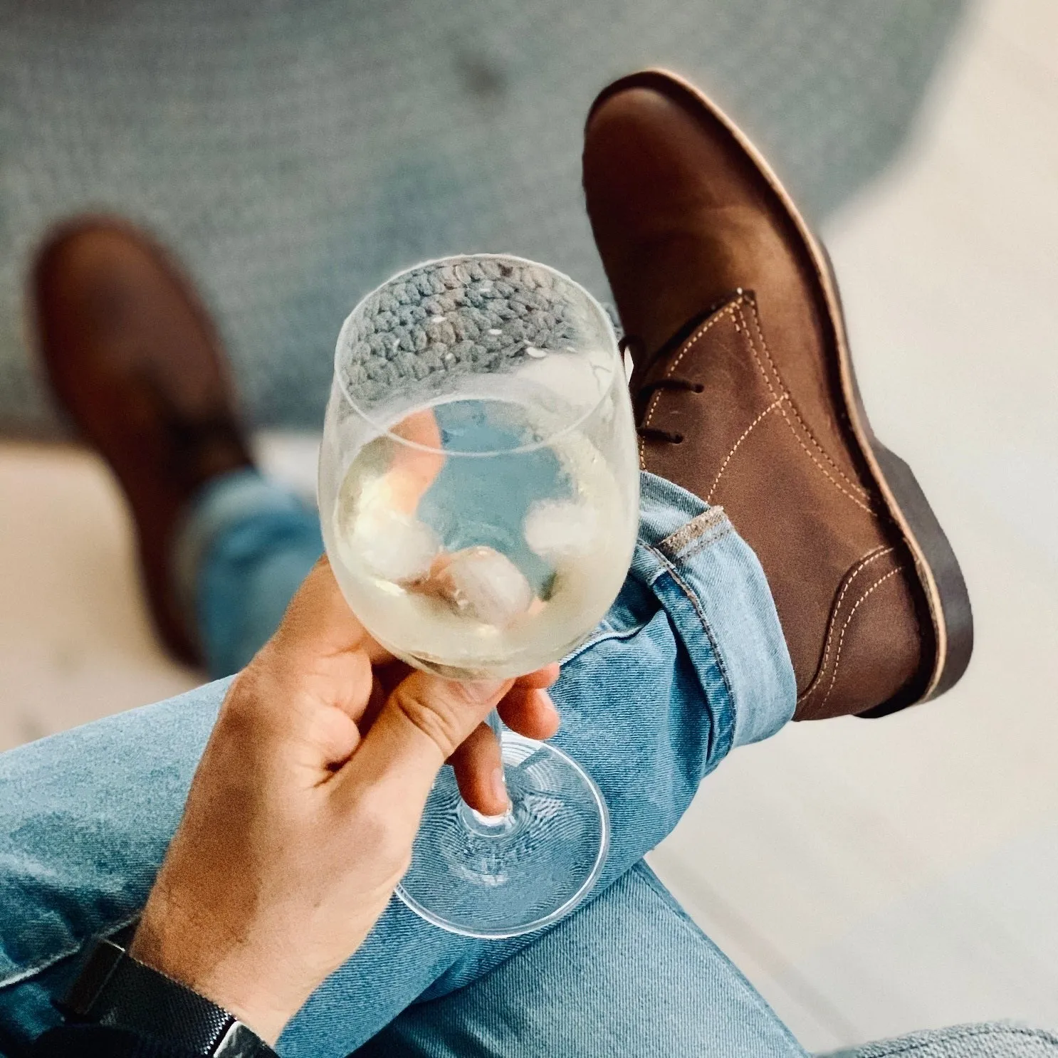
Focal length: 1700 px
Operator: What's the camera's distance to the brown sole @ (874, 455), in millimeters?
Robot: About 704 mm.
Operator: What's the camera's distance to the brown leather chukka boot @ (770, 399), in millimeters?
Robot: About 694 mm.
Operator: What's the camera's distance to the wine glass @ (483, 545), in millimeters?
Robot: About 468 mm.
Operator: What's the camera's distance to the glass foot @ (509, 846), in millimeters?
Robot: About 628 mm.
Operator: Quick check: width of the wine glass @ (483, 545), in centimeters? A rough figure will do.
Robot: My estimate is 8 cm.
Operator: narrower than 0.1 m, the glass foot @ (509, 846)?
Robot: Yes.
